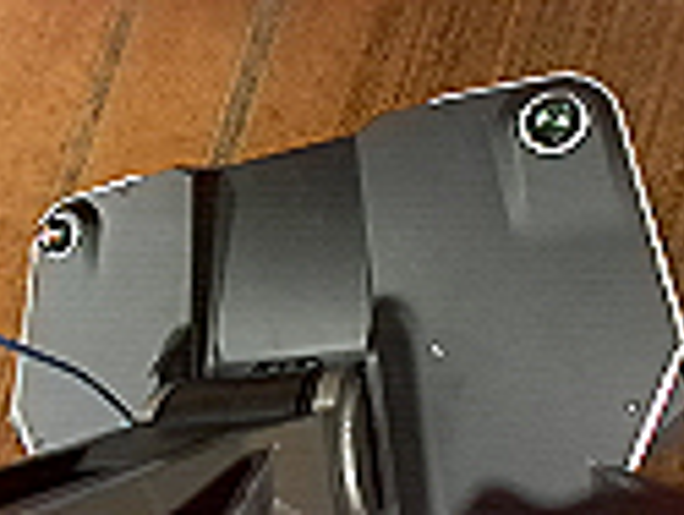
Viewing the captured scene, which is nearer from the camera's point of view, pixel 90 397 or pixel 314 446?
pixel 314 446

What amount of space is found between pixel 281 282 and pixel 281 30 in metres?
0.52

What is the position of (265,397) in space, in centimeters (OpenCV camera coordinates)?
(-5.3, 9.6, 34.2)

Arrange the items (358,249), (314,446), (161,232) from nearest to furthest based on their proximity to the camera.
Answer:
(314,446) < (358,249) < (161,232)

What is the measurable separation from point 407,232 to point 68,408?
400mm

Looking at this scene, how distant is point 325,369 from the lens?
36.9cm

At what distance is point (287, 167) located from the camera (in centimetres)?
52.6

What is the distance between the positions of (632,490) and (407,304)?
0.30m

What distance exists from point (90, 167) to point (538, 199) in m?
0.85

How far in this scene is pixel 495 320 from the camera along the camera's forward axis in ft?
1.30

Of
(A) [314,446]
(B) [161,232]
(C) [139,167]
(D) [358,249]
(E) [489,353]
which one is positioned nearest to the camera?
(A) [314,446]

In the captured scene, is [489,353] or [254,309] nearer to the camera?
[489,353]

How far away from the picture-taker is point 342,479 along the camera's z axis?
0.35 metres

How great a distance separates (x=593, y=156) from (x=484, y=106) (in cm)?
10.0

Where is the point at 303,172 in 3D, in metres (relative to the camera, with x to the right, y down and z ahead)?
(-0.040, -0.089, 0.518)

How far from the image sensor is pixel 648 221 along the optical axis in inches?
14.78

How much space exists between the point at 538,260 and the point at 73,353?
480mm

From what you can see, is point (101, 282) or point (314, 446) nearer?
point (314, 446)

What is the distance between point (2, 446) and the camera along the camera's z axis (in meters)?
0.92

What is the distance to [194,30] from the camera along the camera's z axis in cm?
89.9

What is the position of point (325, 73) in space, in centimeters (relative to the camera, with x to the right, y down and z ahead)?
(-2.6, -29.7, 80.0)

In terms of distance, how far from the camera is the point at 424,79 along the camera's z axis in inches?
29.21

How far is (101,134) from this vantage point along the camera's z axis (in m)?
0.95
